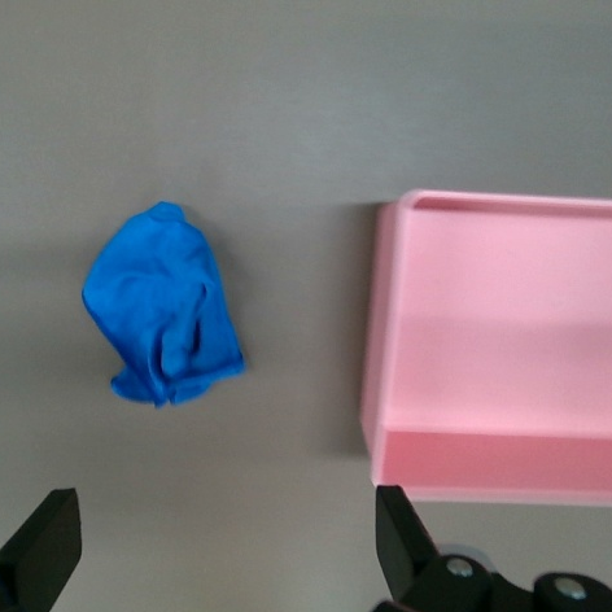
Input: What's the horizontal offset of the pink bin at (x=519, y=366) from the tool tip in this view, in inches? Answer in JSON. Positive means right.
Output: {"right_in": 10.3}
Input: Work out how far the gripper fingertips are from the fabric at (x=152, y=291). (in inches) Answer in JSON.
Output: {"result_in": 12.0}
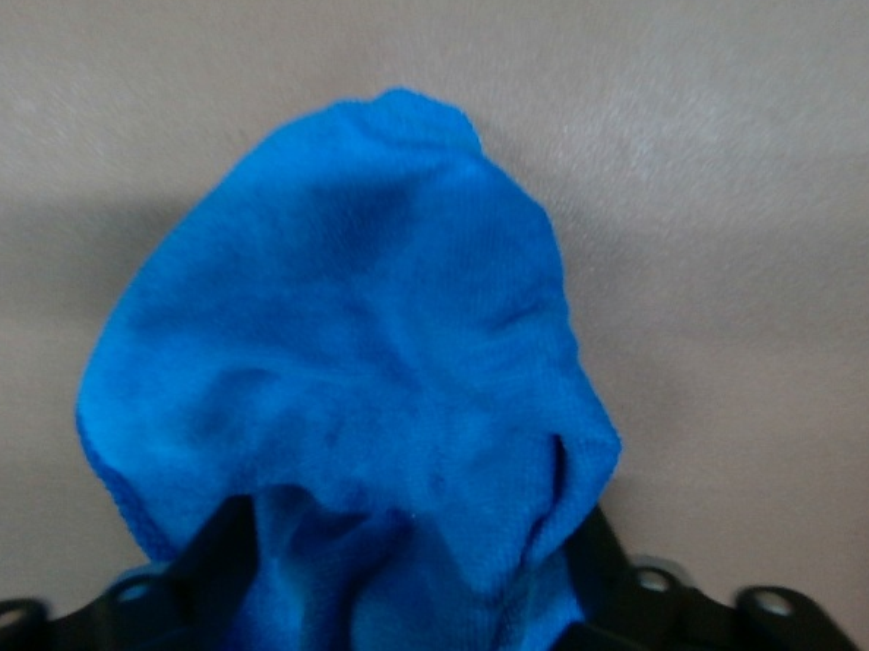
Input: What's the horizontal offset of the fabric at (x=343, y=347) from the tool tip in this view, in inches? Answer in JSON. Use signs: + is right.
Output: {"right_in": -0.5}
